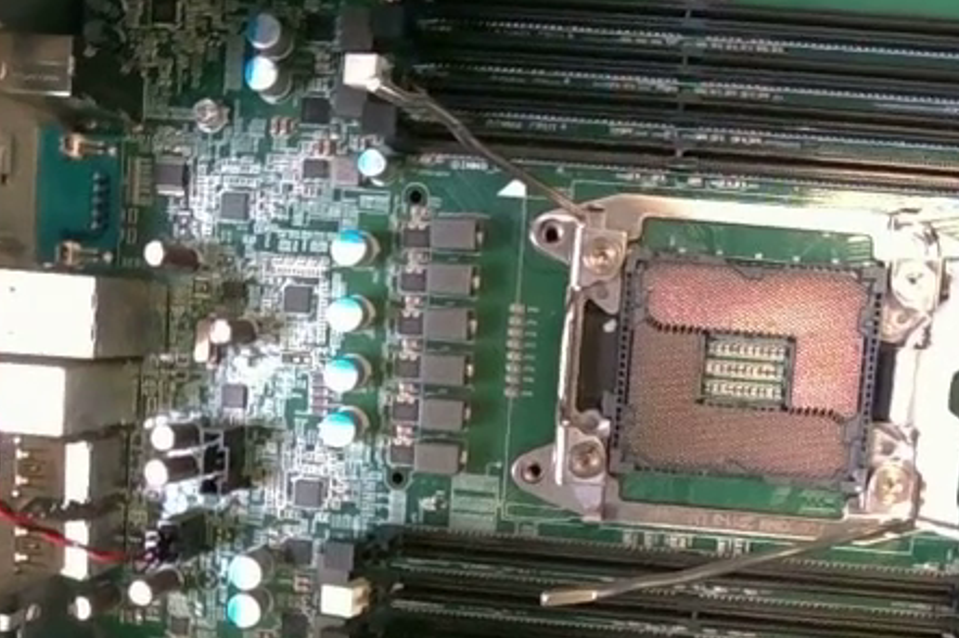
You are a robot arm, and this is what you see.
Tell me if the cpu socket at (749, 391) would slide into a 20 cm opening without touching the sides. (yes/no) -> yes
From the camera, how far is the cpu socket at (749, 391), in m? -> about 0.20 m
